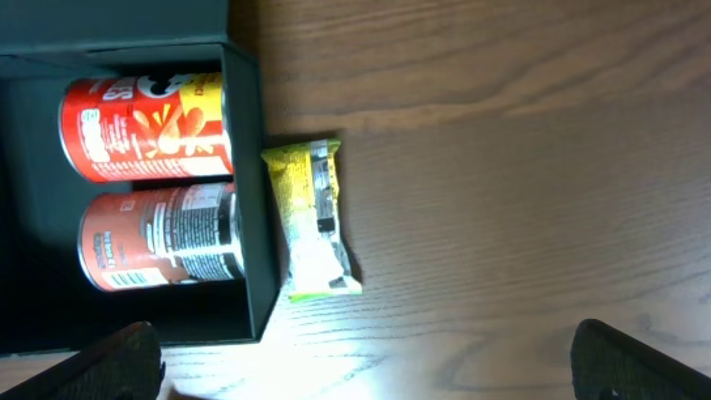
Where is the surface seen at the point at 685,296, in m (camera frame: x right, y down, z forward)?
(0.275, 0.080, 0.347)

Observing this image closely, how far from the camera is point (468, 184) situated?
0.328m

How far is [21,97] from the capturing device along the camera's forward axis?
31.1cm

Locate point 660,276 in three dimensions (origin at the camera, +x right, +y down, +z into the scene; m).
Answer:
(0.252, 0.063, 0.344)

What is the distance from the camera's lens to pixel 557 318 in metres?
0.350

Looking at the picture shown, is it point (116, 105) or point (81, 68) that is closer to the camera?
point (116, 105)

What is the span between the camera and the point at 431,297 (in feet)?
1.134

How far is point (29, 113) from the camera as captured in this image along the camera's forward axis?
313 millimetres

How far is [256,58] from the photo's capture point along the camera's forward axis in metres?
0.310

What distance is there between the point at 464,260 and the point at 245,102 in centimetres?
20.5

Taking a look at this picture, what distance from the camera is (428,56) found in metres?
0.310

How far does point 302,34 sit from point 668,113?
0.929 ft

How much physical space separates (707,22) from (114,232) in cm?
43.8

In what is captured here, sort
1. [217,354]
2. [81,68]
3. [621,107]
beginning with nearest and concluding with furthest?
[81,68] < [621,107] < [217,354]

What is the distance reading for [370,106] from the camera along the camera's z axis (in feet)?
1.039

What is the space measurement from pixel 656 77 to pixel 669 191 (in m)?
0.090

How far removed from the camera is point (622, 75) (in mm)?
313

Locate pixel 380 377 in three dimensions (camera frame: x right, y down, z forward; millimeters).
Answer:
(22, 150, 359)

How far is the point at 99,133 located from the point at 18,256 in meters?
0.156

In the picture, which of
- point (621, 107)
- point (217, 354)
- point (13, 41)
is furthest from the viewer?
point (217, 354)

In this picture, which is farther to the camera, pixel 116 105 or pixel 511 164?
pixel 511 164

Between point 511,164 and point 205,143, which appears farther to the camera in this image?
point 511,164

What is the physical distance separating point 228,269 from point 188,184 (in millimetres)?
82
